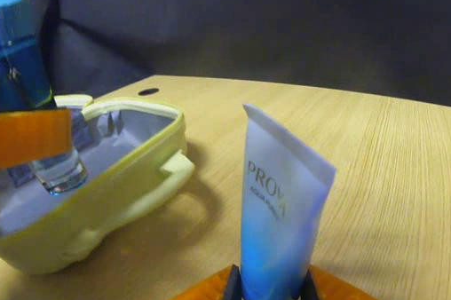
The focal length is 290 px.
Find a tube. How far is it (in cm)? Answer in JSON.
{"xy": [288, 173], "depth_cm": 9.7}
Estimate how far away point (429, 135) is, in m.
0.368
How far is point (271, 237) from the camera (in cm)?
10.6
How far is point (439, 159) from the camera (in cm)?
31.6
